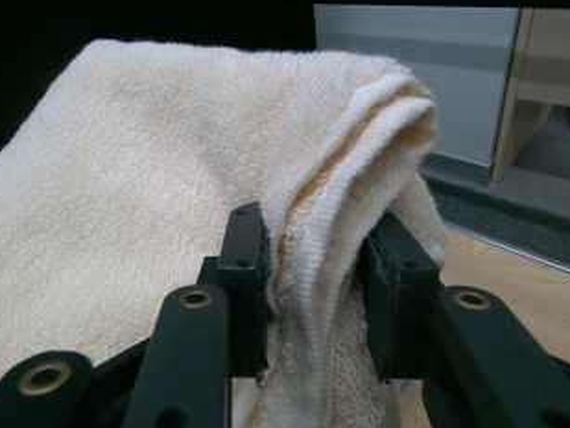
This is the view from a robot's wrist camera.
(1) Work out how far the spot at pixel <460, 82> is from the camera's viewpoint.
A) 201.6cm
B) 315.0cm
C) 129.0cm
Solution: C
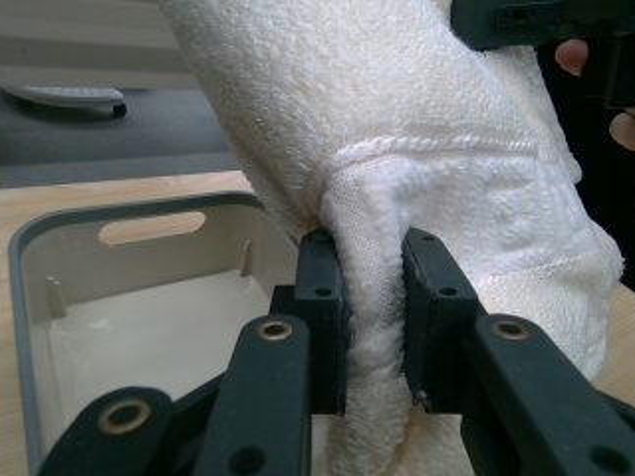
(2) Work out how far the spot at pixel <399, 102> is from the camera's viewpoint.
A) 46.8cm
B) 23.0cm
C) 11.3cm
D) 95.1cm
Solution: C
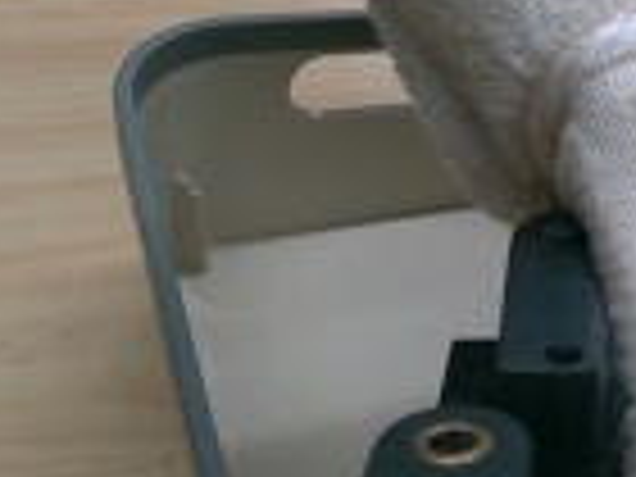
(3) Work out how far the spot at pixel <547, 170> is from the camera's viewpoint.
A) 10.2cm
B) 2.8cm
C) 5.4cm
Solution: A
